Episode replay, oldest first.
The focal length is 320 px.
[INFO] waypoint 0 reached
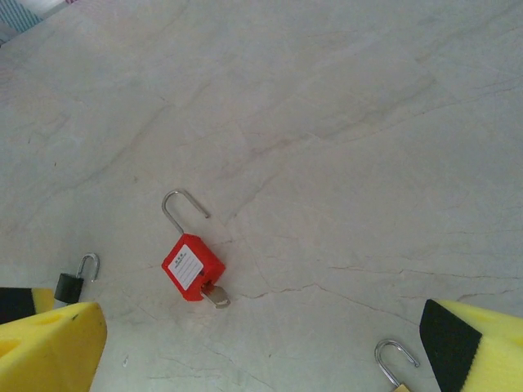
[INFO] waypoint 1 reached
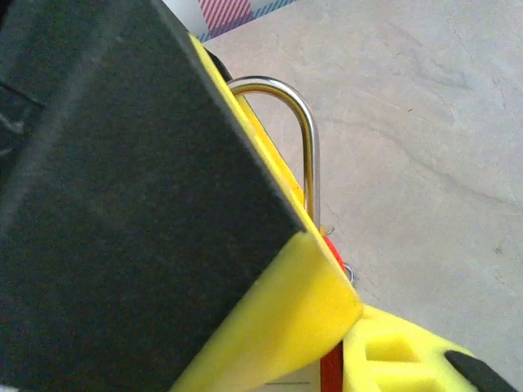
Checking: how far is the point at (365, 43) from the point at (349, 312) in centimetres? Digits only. 47.5
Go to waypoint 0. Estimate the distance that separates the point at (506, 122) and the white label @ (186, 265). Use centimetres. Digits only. 25.3
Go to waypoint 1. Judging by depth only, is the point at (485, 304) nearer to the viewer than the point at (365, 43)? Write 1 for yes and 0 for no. 1
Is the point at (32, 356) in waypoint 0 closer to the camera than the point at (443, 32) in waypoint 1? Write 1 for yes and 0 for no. 1
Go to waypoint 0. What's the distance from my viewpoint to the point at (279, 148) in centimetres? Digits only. 28.1
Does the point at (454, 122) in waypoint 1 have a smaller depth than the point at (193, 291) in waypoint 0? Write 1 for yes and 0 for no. 0
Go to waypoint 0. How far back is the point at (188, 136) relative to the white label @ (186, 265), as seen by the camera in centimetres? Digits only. 6.7
